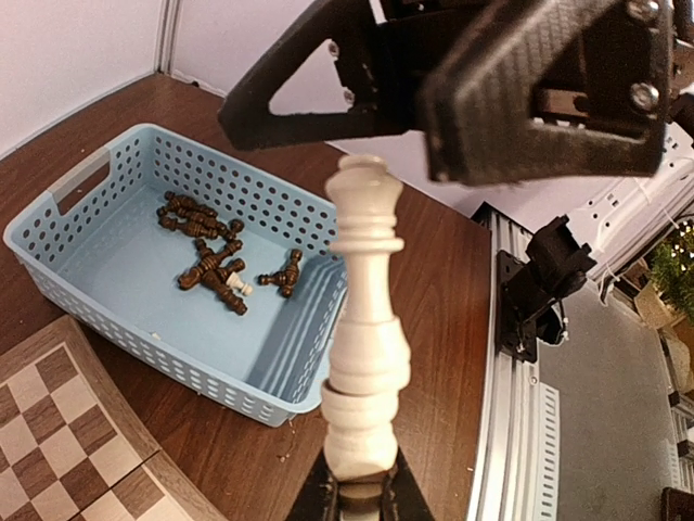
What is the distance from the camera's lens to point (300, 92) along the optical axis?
1.951 feet

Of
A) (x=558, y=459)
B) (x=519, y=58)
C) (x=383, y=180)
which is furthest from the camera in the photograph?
(x=558, y=459)

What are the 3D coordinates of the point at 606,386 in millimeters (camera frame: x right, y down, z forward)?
(401, 185, 473)

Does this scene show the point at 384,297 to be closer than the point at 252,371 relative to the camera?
Yes

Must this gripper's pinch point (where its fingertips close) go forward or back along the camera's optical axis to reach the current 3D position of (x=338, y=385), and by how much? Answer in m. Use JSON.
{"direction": "back", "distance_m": 0.020}

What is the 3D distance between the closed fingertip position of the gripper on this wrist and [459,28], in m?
0.140

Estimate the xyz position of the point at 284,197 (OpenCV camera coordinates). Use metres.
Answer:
(-0.074, -0.076, 0.364)

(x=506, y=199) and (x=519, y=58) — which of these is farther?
(x=506, y=199)

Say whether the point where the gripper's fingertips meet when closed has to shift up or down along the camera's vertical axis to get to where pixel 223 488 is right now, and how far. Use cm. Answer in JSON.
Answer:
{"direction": "down", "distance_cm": 11.7}

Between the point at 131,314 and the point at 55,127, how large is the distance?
1.202 feet

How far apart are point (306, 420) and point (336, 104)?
512 mm

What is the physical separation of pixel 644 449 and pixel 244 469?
593 millimetres

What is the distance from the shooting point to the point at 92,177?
323 millimetres

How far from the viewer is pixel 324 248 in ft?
1.296

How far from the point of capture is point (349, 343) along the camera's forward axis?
0.236ft

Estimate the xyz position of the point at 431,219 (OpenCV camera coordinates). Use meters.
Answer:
(0.116, -0.081, 0.562)

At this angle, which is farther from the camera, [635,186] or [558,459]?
[558,459]

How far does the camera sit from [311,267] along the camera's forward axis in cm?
40.5

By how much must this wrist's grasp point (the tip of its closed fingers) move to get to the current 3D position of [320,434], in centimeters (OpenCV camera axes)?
(-3.3, 9.0, 20.5)

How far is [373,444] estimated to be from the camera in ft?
0.236

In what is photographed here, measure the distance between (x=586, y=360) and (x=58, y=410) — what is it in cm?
66.0

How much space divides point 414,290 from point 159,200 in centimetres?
33.0

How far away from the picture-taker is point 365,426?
0.071 metres

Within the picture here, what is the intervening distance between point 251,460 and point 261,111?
0.871 ft

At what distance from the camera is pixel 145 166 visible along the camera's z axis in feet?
1.209

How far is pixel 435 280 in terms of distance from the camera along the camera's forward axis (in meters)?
0.477

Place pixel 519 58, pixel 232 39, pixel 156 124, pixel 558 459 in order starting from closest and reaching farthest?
pixel 519 58 → pixel 558 459 → pixel 156 124 → pixel 232 39
